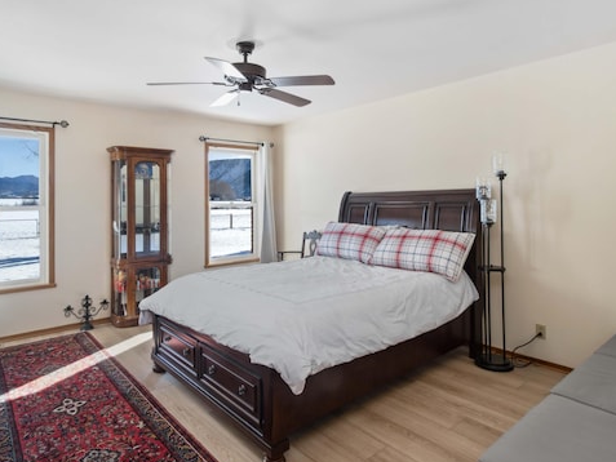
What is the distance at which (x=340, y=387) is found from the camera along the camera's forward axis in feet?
7.87

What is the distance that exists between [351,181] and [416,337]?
2.34 m

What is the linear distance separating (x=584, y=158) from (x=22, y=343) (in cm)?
517

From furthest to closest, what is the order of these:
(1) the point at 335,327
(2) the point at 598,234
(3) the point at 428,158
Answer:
(3) the point at 428,158
(2) the point at 598,234
(1) the point at 335,327

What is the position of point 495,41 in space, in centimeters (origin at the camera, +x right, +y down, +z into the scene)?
(135, -136, 282)

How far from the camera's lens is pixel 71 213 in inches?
166

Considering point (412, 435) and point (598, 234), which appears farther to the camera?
point (598, 234)

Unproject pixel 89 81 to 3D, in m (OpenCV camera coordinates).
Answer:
(-2.01, -1.37, 3.56)

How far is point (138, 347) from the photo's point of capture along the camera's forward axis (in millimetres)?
3701

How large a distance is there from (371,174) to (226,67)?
2.52 metres

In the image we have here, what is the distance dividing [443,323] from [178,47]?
2.85 m

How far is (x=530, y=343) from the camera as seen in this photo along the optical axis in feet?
11.2

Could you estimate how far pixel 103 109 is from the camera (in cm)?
437

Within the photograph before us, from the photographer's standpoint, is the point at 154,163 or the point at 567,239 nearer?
the point at 567,239

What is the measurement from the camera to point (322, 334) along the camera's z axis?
2.20 metres

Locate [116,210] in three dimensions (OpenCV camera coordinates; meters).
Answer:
(-2.13, -0.23, 4.35)

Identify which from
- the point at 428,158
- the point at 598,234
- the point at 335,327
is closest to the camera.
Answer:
the point at 335,327

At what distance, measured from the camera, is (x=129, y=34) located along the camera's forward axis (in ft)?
8.51

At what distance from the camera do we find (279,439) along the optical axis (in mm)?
2067

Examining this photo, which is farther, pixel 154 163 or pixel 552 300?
pixel 154 163

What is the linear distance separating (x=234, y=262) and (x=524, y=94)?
3989mm

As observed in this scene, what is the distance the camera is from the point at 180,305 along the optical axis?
276 cm

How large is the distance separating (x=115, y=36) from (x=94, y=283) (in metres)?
2.83
